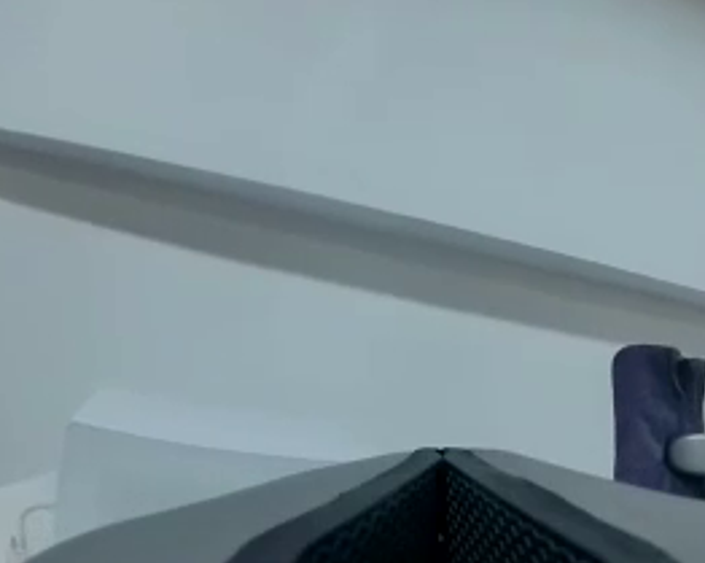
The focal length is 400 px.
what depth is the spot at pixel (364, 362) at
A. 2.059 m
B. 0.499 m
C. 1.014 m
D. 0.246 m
C
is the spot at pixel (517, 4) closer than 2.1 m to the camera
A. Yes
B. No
A
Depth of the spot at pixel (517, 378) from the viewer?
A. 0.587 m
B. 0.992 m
B
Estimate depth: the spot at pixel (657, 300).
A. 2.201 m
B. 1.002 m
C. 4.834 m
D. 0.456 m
B
